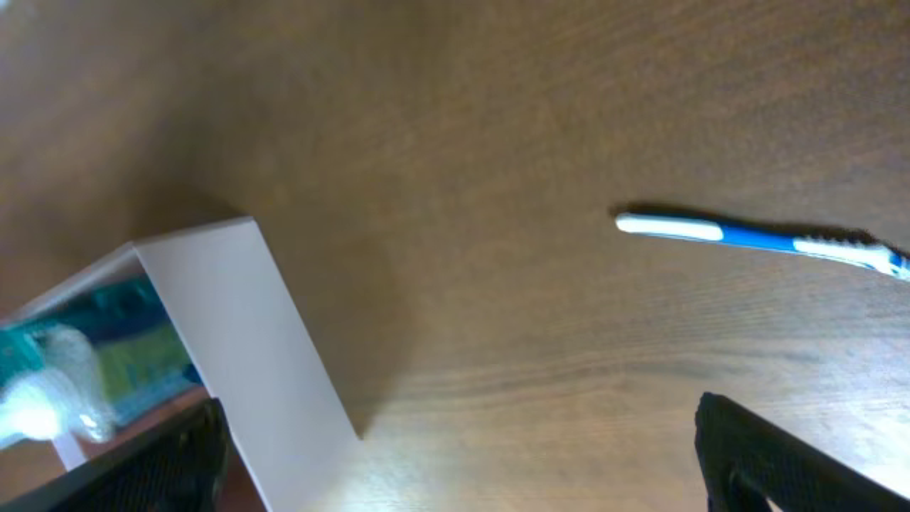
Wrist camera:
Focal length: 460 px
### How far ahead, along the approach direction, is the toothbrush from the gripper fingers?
In the pointing direction, the distance still to close between the jaws and the toothbrush is 118 mm.

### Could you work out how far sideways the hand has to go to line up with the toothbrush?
In the left-right direction, the toothbrush is displaced from the claw by 191 mm to the right.

